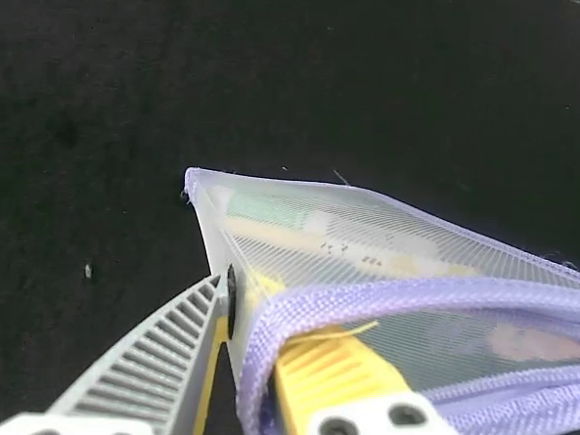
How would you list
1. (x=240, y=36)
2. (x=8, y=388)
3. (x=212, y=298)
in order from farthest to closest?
(x=240, y=36)
(x=8, y=388)
(x=212, y=298)

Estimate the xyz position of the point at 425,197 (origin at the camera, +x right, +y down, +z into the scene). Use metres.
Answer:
(0.098, -0.014, 0.322)

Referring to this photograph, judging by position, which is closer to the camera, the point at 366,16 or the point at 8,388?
the point at 8,388

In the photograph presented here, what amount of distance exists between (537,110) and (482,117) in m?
0.05

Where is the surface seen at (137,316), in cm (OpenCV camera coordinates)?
(-9.2, 6.0, 26.9)

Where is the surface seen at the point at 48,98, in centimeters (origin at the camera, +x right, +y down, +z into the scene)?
(-15.7, -7.8, 28.6)

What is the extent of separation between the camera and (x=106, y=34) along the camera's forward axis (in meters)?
0.30

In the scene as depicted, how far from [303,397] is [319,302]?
0.02 meters

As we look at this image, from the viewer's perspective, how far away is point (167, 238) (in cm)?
28.3

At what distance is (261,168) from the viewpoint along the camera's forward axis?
30.5 centimetres

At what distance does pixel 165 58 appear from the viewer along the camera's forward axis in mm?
308

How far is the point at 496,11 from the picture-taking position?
0.37m

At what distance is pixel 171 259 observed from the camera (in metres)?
0.28

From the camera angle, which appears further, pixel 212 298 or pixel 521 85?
pixel 521 85

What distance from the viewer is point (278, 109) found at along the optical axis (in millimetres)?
316

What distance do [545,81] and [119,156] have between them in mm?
334

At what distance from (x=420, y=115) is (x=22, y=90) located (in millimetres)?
276

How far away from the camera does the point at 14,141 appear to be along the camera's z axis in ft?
0.91

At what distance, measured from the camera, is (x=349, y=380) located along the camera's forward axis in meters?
0.09

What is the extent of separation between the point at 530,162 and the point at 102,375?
34.7 centimetres

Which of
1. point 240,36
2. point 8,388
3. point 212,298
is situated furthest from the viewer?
point 240,36

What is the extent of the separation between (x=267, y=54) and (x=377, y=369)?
0.913 feet

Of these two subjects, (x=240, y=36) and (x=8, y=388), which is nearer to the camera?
(x=8, y=388)
